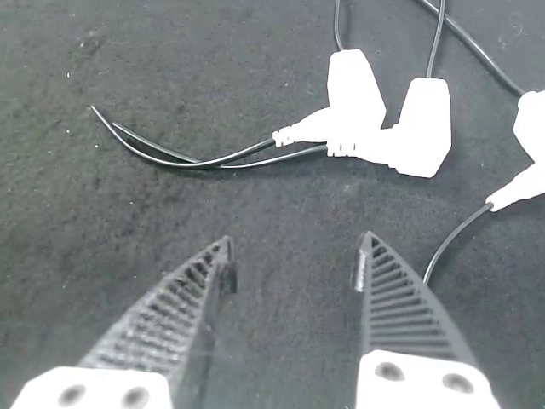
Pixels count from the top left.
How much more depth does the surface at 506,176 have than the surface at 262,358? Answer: around 2.9 centimeters
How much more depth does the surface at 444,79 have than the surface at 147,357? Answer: around 15.1 centimeters
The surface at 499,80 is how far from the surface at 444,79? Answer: around 3.2 centimeters
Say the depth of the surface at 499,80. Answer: around 23.0 centimeters
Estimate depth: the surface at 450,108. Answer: around 22.5 centimeters
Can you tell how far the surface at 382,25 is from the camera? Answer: around 25.5 centimeters
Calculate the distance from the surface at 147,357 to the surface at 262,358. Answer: around 10.4 centimeters
